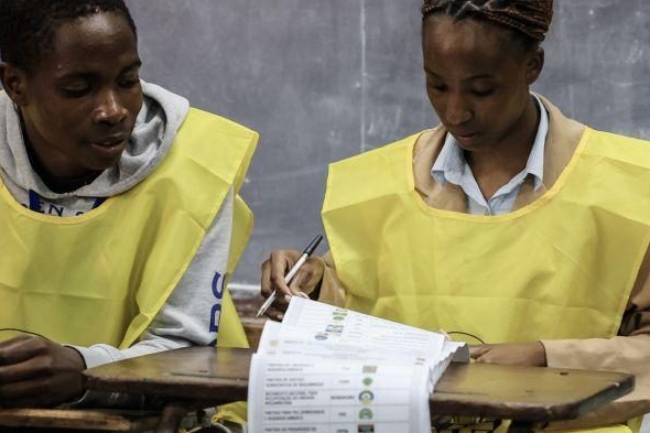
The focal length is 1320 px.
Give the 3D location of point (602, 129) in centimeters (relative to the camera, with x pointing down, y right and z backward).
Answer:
(-24, 77, -363)

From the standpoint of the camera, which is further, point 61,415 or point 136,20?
point 136,20

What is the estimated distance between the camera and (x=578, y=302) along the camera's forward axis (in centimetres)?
253

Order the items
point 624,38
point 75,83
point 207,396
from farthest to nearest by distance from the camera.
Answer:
1. point 624,38
2. point 75,83
3. point 207,396

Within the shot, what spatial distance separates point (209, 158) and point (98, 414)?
730 mm

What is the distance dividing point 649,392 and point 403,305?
0.53 m

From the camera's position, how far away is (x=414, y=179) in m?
2.70

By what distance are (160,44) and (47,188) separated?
1.41 metres

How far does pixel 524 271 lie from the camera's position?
254 centimetres

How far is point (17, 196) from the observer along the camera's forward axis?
2.67 metres

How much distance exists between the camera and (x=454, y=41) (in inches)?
97.4

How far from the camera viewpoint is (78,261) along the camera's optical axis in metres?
2.65

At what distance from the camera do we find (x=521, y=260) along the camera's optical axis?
8.35 ft

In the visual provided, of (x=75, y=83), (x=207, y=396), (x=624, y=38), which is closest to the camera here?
(x=207, y=396)

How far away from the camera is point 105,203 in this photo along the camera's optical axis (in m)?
2.64

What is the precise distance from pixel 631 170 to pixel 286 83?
5.12 ft

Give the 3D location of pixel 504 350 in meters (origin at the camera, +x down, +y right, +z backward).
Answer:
(0.24, 0.32, -2.39)

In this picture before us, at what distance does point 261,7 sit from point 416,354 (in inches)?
80.4

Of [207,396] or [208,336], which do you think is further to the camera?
[208,336]

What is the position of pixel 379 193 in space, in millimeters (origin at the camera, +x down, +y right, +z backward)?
(-47, 111, -2697)

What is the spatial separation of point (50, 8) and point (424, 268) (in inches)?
34.6

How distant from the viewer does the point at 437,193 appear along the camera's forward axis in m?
2.67

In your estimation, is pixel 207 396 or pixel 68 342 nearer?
pixel 207 396
